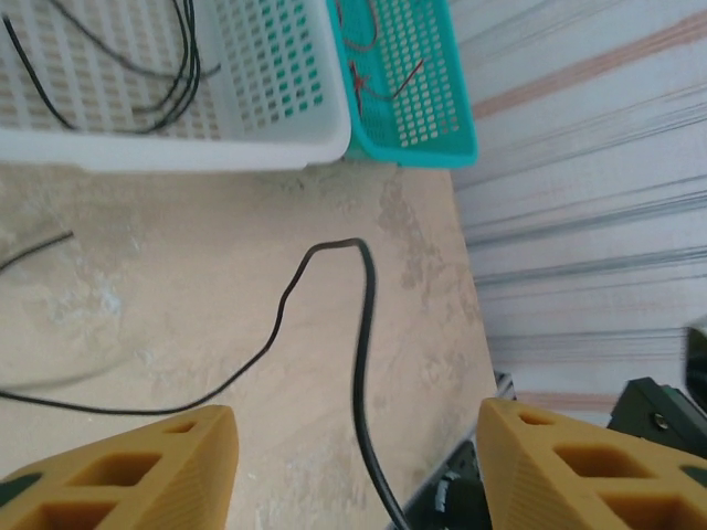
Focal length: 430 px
> Could you tell me how far apart point (450,32) and point (132,309) really are?
485 mm
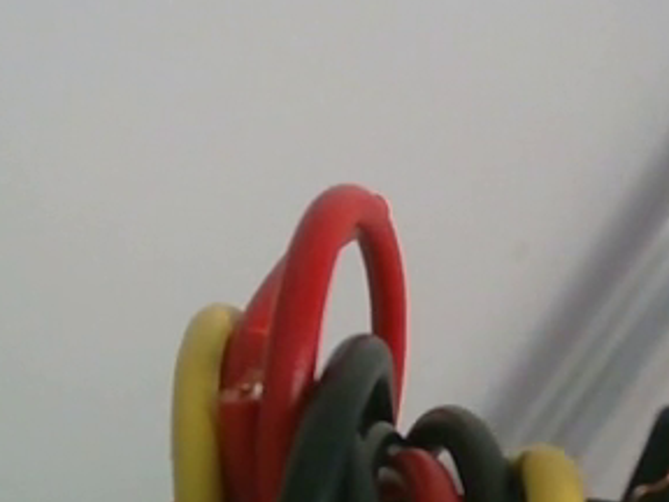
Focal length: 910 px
> Could you tell me how far apart point (581,254) and point (595,191) really are?
65 mm
